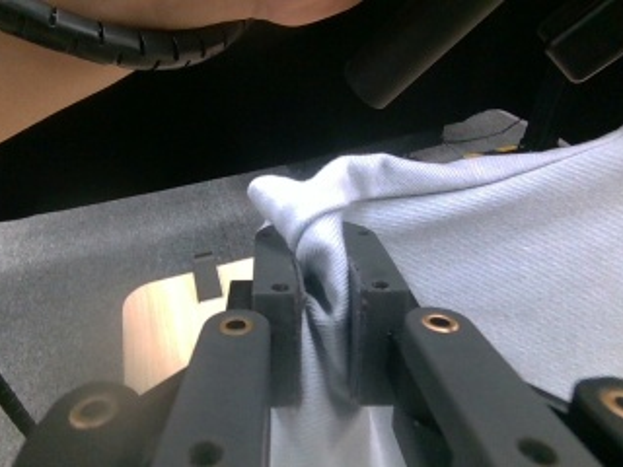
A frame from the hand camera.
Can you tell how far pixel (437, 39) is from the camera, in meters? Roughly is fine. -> The camera is 0.18 meters from pixel (437, 39).
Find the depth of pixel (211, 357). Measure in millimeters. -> Looks like 60 millimeters.
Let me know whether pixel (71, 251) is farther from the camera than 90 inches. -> no
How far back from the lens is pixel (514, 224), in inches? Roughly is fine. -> Maybe 4 inches.
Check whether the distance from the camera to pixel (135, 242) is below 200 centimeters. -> yes
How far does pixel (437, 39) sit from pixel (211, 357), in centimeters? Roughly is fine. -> The distance is about 17 centimeters.
